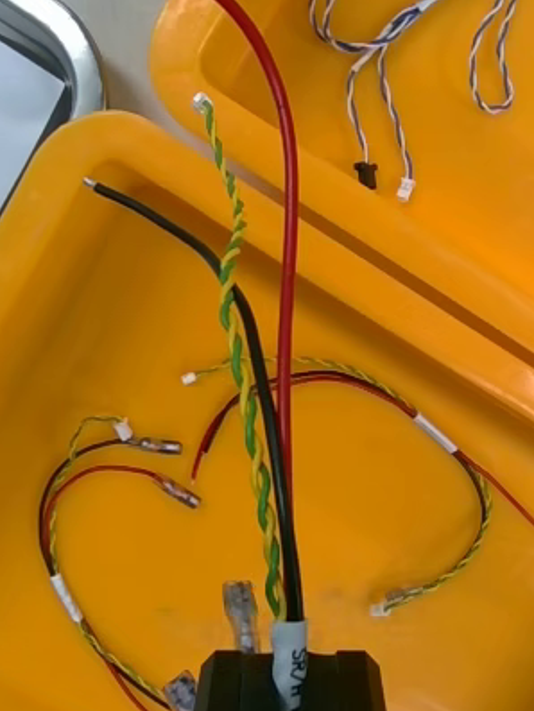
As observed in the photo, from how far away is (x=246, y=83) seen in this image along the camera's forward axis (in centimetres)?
27.3

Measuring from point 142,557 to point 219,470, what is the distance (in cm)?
5.2

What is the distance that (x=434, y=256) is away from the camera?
22.4 cm

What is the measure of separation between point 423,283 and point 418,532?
0.437ft

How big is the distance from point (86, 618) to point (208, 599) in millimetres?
55

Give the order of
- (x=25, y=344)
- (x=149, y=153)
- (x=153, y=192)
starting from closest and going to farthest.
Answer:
(x=149, y=153) < (x=153, y=192) < (x=25, y=344)

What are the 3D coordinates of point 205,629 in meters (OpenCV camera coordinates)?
(-0.027, 0.122, 0.320)

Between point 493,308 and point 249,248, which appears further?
point 249,248

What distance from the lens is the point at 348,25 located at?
26.9cm

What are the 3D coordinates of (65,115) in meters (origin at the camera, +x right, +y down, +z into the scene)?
(-0.077, -0.092, 0.269)

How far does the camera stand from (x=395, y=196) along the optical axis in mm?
281

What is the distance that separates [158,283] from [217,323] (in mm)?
29

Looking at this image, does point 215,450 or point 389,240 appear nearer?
point 389,240

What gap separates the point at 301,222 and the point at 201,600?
182mm

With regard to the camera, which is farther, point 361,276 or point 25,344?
point 25,344

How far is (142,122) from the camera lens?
0.702 feet

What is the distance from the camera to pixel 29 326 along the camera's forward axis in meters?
0.27

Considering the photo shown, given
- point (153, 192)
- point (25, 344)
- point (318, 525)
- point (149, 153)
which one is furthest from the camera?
point (318, 525)

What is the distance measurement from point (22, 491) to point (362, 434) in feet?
0.48

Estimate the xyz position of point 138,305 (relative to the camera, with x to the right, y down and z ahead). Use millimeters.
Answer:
(-52, -21, 291)

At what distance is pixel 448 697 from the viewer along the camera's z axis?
32.9 centimetres

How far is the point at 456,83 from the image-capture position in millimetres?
273

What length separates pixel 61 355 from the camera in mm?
294
